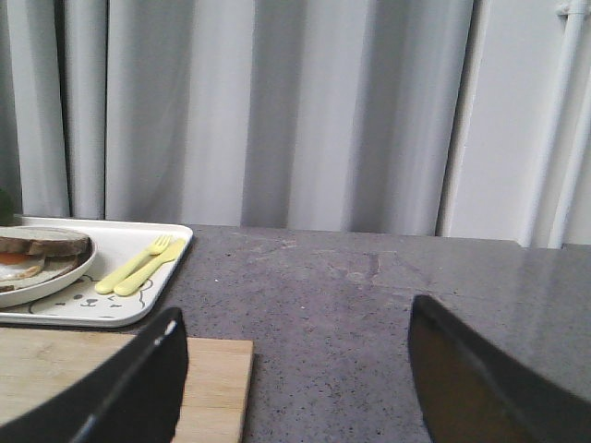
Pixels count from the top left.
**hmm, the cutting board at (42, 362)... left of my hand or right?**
Left

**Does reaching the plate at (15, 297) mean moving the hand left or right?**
Left

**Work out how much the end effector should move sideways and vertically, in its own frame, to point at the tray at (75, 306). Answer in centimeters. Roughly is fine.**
Left by 23 centimeters / down by 19 centimeters

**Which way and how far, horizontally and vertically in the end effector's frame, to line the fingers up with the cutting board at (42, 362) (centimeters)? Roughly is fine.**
Left by 21 centimeters / down by 17 centimeters

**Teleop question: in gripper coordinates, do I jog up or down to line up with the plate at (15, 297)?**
Down

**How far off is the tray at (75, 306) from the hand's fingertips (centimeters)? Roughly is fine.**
~43 centimeters

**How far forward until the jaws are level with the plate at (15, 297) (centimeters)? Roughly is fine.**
~30 centimeters

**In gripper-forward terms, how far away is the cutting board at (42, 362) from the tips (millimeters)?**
~206 millimeters

